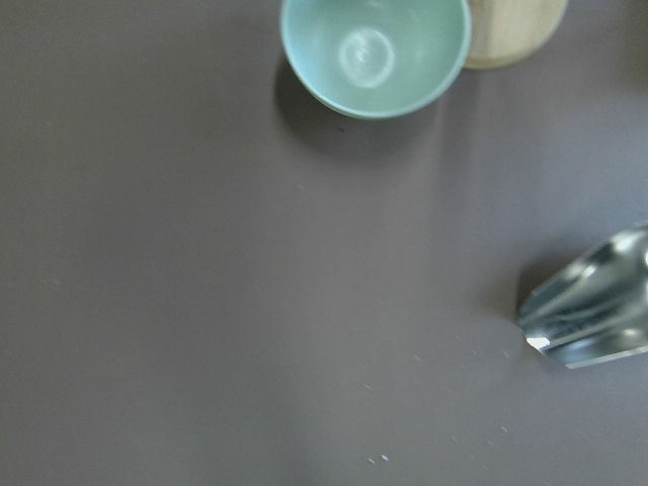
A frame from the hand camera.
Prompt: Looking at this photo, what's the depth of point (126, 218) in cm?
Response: ~37 cm

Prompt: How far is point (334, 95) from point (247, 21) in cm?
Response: ~10 cm

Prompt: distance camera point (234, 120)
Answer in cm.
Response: ~38 cm

